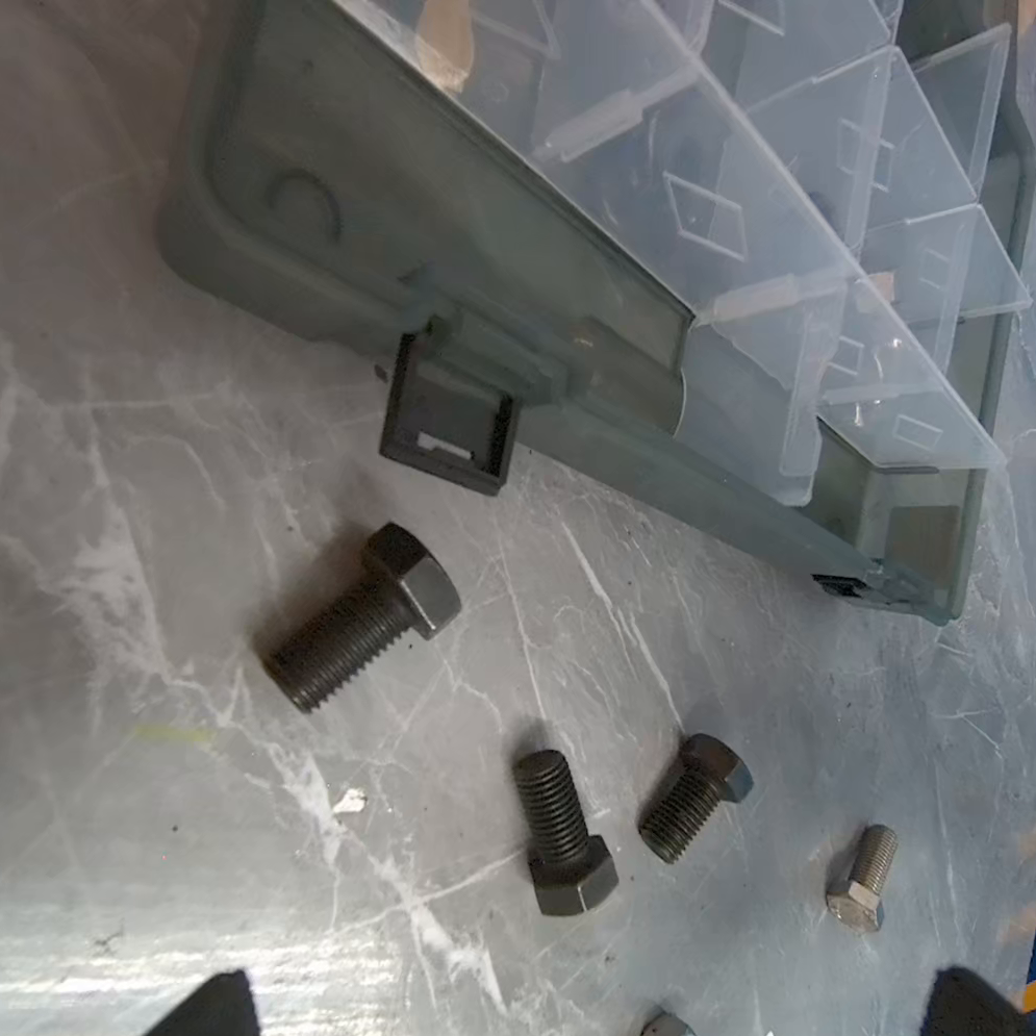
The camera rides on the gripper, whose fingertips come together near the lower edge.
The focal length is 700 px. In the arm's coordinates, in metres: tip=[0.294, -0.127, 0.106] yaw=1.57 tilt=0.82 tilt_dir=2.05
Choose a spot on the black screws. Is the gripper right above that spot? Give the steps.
Black screws: at (559, 834)
Going straight down, the gripper lands at: (303, 810)
Gap right in the picture ≈ 0.064 m
Gap up in the picture ≈ -0.020 m
Picture right, in the arm's axes = (cos(yaw), sin(yaw)) = (cos(1.57), sin(1.57)) = (0.001, 1.000)
Picture up, in the arm's axes = (-sin(yaw), cos(yaw)) = (-1.000, 0.001)
Move = gap right × picture right + gap up × picture up = 0.064 × (0.001, 1.000) + (-0.020) × (-1.000, 0.001) = (0.020, 0.064) m
Target = tip + move = (0.294, -0.127) + (0.020, 0.064) = (0.314, -0.063) m
Distance to move = √(0.020² + 0.064²) = 0.067 m
Lined up (within 0.02 m)? 0.067 ≥ 0.02, so no
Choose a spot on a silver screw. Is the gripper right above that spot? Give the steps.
Silver screw: at (864, 876)
Going straight down, the gripper lands at: (303, 810)
Gap right in the picture ≈ 0.266 m
Gap up in the picture ≈ -0.102 m
Picture right, in the arm's axes = (cos(yaw), sin(yaw)) = (cos(1.57), sin(1.57)) = (0.001, 1.000)
Picture up, in the arm's axes = (-sin(yaw), cos(yaw)) = (-1.000, 0.001)
Move = gap right × picture right + gap up × picture up = 0.266 × (0.001, 1.000) + (-0.102) × (-1.000, 0.001) = (0.102, 0.266) m
Target = tip + move = (0.294, -0.127) + (0.102, 0.266) = (0.396, 0.139) m
Distance to move = √(0.102² + 0.266²) = 0.285 m
Lined up (within 0.02 m)? 0.285 ≥ 0.02, so no
